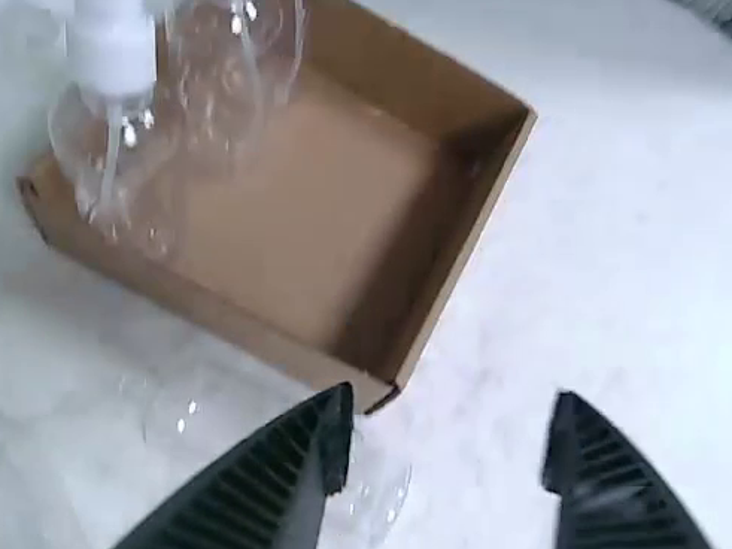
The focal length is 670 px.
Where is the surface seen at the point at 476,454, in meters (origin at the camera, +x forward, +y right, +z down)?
(0.281, 0.047, 0.076)

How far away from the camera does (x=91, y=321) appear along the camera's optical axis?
10.62 inches

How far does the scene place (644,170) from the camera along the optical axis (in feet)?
1.168

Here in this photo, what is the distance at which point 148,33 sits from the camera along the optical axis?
18.1 cm

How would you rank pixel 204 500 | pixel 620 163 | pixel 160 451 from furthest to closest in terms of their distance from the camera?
pixel 620 163 → pixel 160 451 → pixel 204 500

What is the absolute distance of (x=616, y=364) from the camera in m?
0.311

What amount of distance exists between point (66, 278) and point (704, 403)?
29.0 centimetres

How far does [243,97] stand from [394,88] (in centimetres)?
7.0

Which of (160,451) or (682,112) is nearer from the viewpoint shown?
(160,451)

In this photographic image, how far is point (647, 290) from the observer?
33.0 cm

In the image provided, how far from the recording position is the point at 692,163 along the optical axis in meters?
0.365

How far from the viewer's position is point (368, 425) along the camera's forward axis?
277 mm

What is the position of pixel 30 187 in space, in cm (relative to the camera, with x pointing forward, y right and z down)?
(23.8, -11.4, -3.0)

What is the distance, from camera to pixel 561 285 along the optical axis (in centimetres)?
32.0

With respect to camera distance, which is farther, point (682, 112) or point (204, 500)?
point (682, 112)

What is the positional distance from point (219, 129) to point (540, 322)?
17.2cm

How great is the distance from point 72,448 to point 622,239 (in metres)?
0.266

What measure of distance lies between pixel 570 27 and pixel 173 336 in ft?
0.902

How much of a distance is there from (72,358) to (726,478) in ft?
0.946

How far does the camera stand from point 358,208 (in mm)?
312

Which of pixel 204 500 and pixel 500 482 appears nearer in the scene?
pixel 204 500

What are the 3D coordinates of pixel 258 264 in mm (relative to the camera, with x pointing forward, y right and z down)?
(292, -46, -4)

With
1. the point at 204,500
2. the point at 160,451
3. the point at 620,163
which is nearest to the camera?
the point at 204,500
